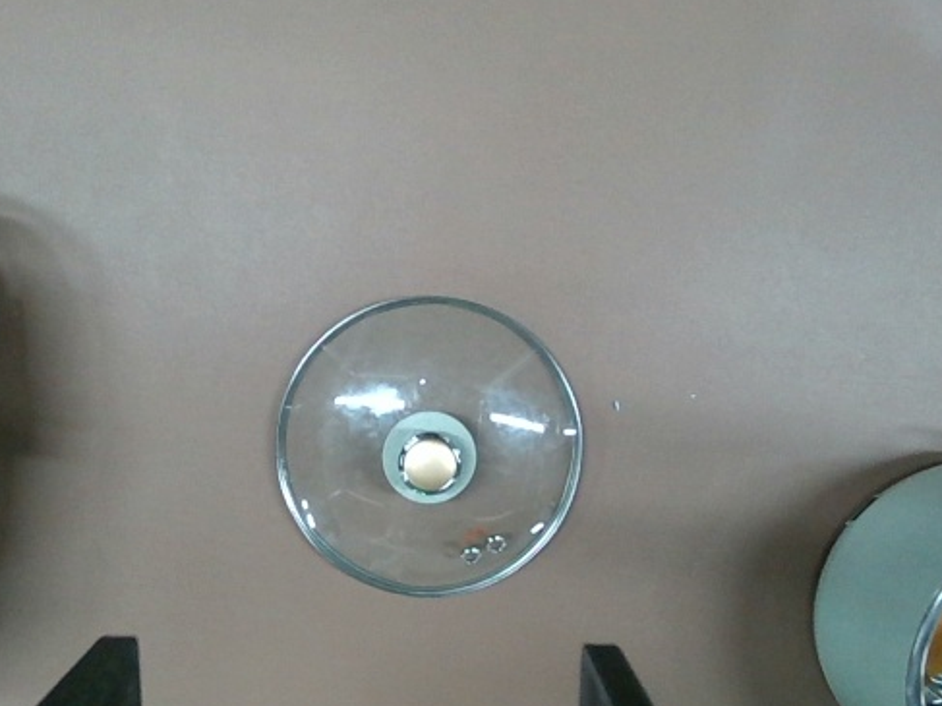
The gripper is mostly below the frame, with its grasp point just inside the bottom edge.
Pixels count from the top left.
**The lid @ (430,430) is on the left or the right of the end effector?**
Hmm, right.

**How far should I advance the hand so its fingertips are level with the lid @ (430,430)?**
Still 38.5 centimetres.

